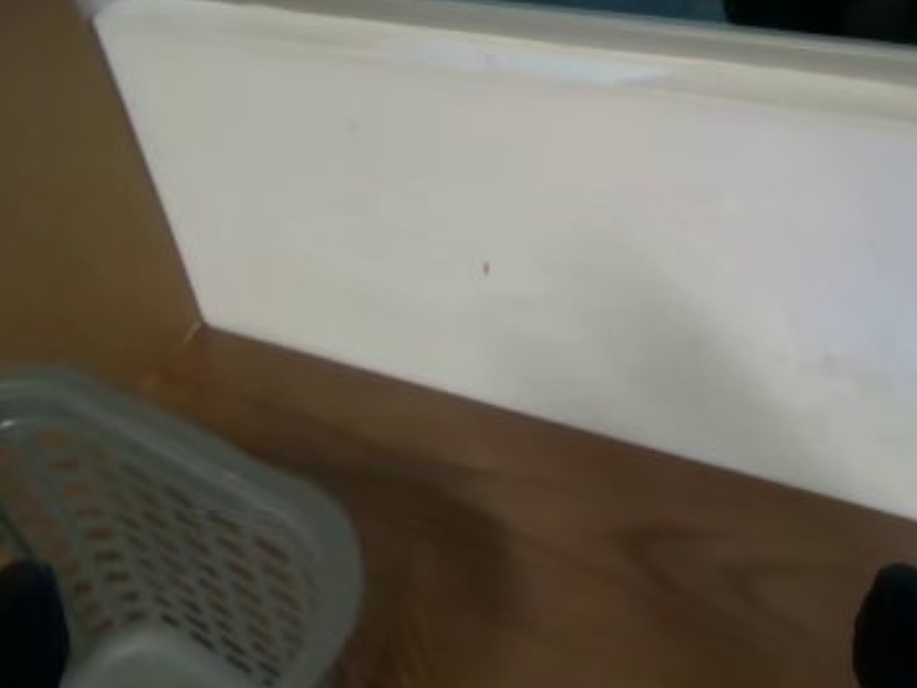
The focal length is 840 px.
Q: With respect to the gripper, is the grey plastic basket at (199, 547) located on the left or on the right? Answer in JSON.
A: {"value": "left"}
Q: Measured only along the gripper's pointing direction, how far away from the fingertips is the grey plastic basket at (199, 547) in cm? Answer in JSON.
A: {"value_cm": 32}
